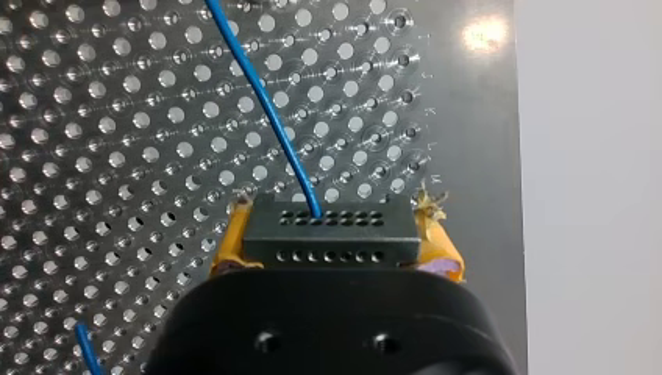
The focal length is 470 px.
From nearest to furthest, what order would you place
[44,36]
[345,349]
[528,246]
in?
1. [345,349]
2. [44,36]
3. [528,246]

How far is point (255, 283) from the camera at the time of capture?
81 mm

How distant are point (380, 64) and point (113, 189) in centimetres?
17.2

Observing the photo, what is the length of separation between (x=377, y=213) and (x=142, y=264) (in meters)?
0.21

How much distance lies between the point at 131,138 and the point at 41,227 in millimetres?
81

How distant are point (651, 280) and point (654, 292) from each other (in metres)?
0.01

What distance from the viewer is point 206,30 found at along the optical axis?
0.25m

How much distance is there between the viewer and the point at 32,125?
0.27m

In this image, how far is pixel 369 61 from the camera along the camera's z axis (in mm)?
259

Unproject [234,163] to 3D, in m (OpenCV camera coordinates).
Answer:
(-0.056, -0.017, 0.275)

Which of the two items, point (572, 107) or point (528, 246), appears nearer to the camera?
point (572, 107)

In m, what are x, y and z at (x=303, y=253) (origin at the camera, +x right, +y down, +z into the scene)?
(-0.007, 0.016, 0.119)

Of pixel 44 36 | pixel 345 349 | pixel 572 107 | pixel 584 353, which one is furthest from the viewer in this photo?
pixel 584 353

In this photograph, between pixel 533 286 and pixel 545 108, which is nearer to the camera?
pixel 545 108

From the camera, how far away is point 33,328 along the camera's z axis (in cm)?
30.4

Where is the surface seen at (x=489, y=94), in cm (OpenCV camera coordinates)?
(9.0, -5.5, 26.4)

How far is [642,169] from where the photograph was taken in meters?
0.29

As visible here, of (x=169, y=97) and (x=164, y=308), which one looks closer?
(x=169, y=97)

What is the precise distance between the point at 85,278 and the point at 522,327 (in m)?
0.28

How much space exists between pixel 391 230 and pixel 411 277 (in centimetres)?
3.8

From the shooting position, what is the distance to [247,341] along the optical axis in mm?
70

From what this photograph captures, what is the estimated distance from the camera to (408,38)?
256mm

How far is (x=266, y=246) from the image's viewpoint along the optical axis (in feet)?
0.39
